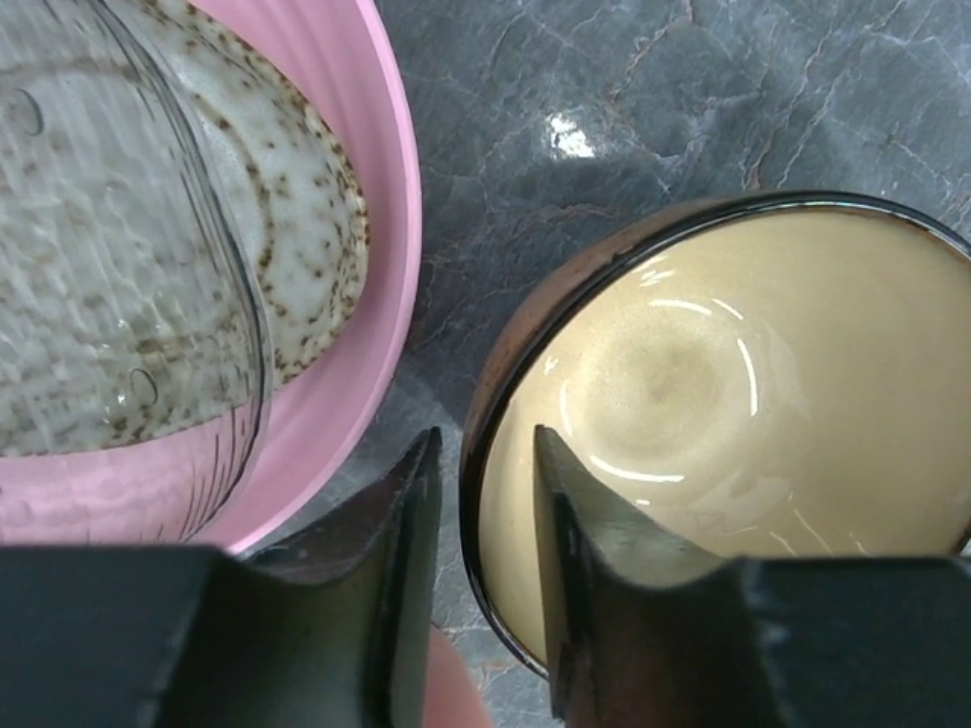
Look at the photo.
Q: left or right: which way does the cream-lined bowl at (750,363) go to reach the pink plate at (328,44)?
A: left
Q: In the frame, which way do you look from the pink plate at (328,44) to find the cream-lined bowl at (750,363): down or up?
A: down
